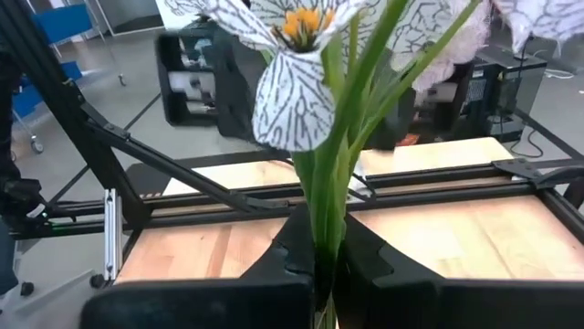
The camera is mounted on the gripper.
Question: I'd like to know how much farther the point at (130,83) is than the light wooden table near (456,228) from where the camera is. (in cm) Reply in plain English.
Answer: Approximately 327.7 centimetres.

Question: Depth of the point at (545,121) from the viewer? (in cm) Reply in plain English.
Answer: Its depth is about 206.2 centimetres.

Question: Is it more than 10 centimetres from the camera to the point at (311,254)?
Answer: No

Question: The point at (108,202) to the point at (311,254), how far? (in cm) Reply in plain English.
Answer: Just about 54.9 centimetres.

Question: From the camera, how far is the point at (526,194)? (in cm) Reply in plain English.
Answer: Somewhere near 49.6 centimetres.

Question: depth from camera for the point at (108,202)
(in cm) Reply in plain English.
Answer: 50.8 centimetres, roughly.

